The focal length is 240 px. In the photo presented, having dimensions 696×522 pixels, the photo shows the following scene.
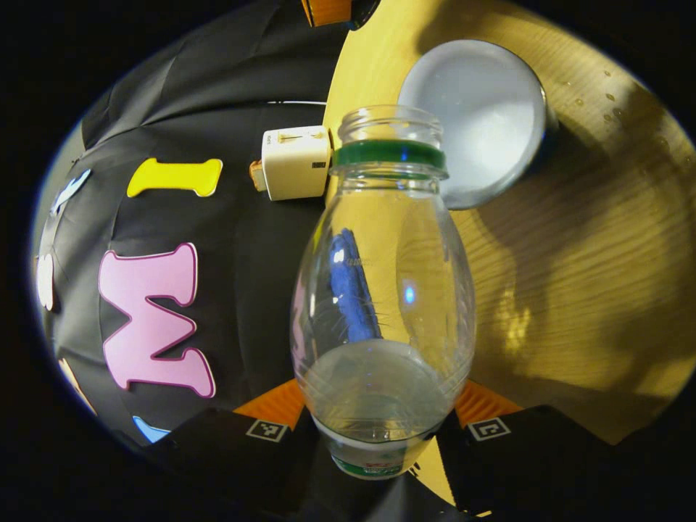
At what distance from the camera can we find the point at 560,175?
60 mm

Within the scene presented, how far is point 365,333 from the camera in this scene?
2.60 inches

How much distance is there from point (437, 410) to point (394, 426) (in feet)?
0.06

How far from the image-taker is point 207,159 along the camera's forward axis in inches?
19.40

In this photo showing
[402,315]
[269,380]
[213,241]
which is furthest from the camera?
[213,241]

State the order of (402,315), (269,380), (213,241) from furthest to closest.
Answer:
1. (213,241)
2. (269,380)
3. (402,315)

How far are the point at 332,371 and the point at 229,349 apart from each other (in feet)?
1.41

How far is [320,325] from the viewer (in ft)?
0.23

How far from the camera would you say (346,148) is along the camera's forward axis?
0.229ft

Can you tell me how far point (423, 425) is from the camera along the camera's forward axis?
6.4cm

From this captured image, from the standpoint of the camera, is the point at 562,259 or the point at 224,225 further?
the point at 224,225

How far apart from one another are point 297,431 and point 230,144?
69.7 cm

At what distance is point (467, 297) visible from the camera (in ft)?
0.23

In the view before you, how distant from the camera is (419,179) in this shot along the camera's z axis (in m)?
0.07

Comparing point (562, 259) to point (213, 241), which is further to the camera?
point (213, 241)

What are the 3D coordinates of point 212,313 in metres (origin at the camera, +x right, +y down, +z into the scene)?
(-0.287, 0.121, 0.413)

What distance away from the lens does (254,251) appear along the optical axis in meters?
0.52

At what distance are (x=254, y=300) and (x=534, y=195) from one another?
0.50 m

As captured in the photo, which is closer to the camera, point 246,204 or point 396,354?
point 396,354

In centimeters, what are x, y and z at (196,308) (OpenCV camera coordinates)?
(-32.2, 10.9, 40.5)

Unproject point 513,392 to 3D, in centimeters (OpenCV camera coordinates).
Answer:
(10.5, 9.9, 9.9)

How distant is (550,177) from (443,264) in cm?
7.2

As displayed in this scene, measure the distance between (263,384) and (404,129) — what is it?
49.3 cm
